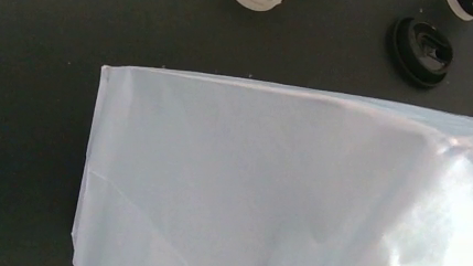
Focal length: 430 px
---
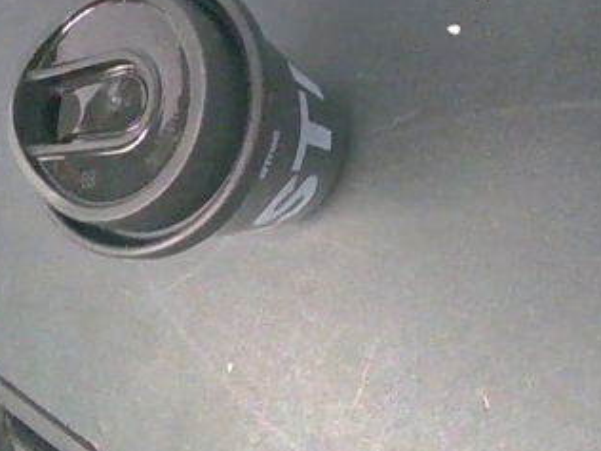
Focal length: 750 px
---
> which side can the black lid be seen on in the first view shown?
Right
